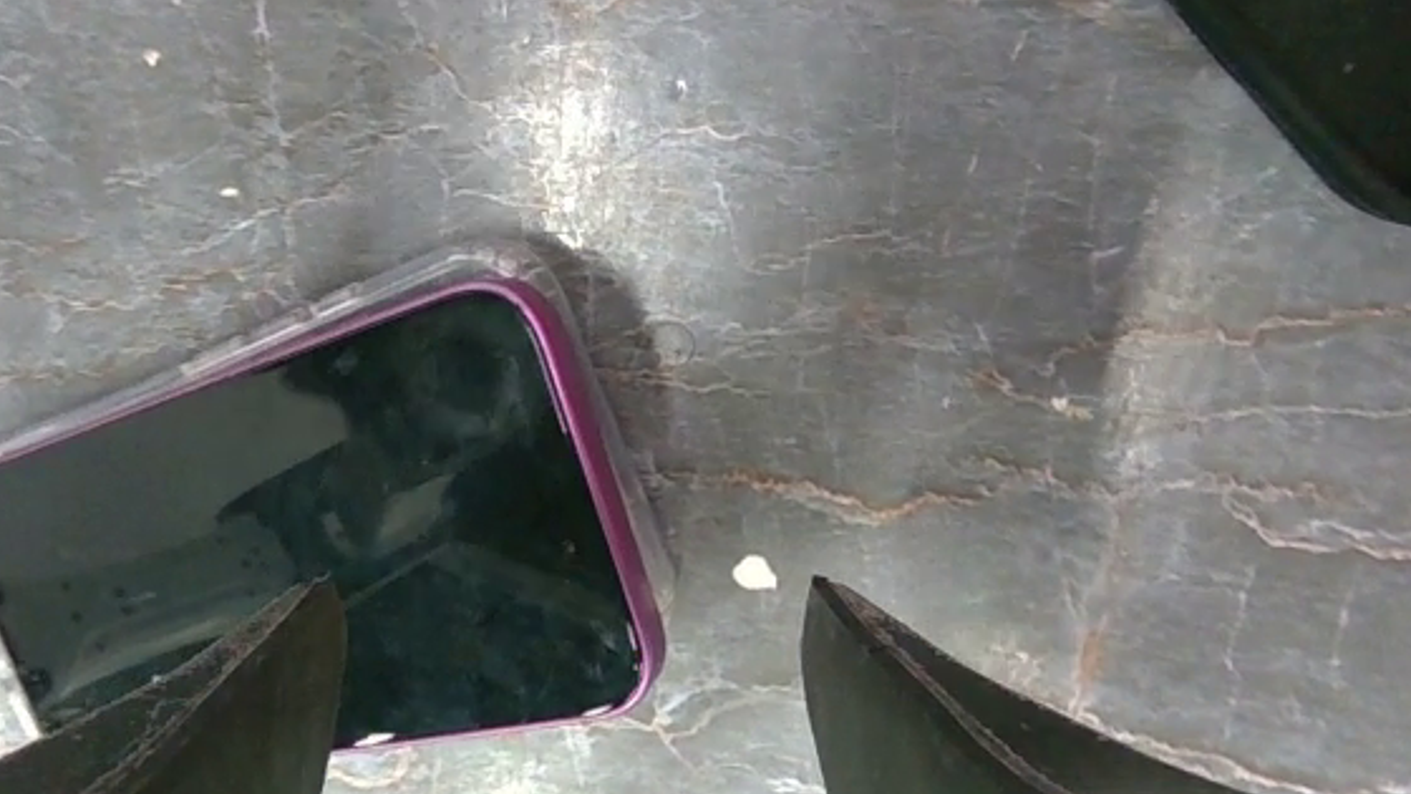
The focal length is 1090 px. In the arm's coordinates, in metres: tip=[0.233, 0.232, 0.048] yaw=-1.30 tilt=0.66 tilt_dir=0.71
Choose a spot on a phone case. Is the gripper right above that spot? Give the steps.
Phone case: pixel (505, 270)
Going straight down, the gripper lands at: (625, 543)
Offset right in the picture: about -0.024 m
Offset up in the picture: about 0.042 m
Picture right, in the arm's axes = (cos(yaw), sin(yaw)) = (cos(-1.30), sin(-1.30)) = (0.267, -0.964)
Picture up, in the arm's axes = (-sin(yaw), cos(yaw)) = (0.964, 0.267)
Move = offset right * picture right + offset up * picture up = -0.024 * (0.267, -0.964) + 0.042 * (0.964, 0.267) = (0.034, 0.034) m
New position = tip + move = (0.233, 0.232) + (0.034, 0.034) = (0.267, 0.266) m
Distance to move = sqrt(0.034^2 + 0.034^2) = 0.048 m
Lined up (within 0.02 m)? 0.048 >= 0.02, so no
